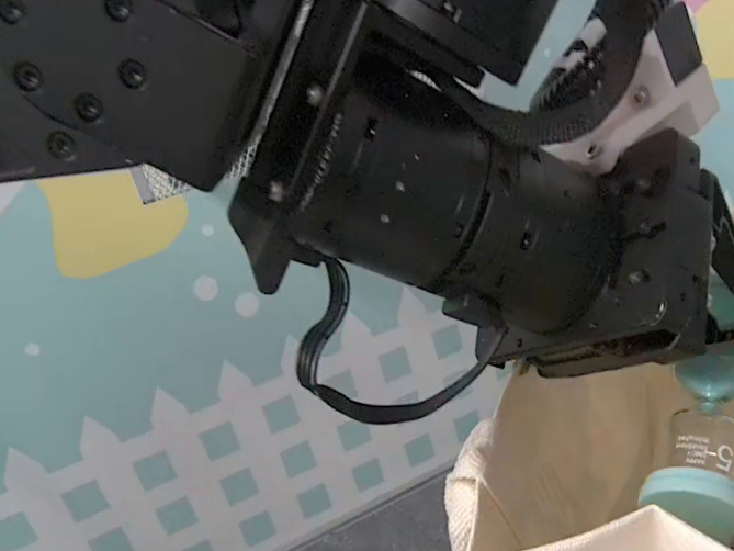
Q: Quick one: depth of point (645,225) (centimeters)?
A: approximately 24.0cm
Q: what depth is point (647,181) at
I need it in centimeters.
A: approximately 24.4cm
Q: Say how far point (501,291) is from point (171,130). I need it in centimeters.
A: approximately 10.5cm
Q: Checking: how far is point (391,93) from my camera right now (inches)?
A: approximately 8.4in
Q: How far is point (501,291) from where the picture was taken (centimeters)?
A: approximately 23.9cm
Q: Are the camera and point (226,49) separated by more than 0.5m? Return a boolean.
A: false
